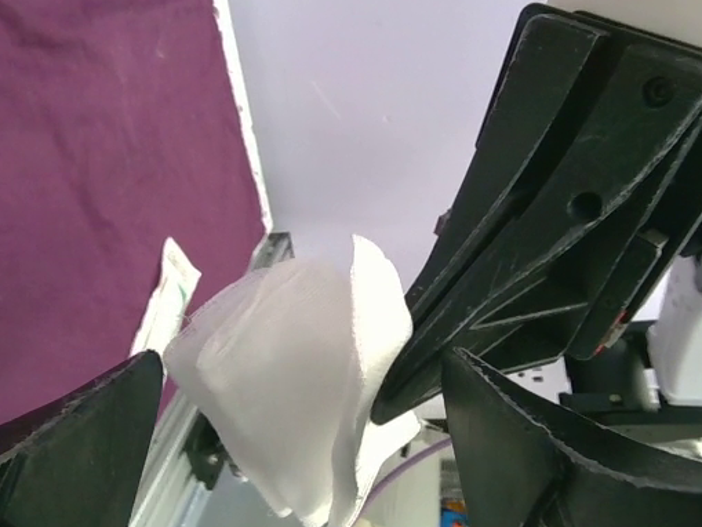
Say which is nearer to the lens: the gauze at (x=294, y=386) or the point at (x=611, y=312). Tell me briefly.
Should be the gauze at (x=294, y=386).

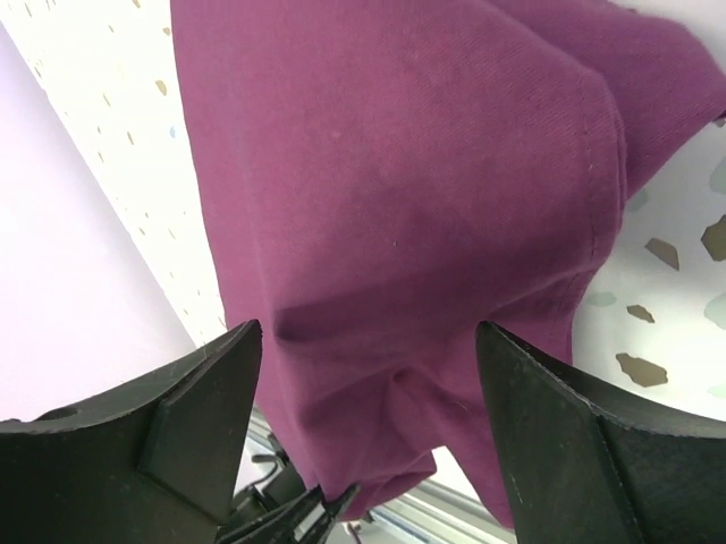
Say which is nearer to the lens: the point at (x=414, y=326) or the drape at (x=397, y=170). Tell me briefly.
Should be the drape at (x=397, y=170).

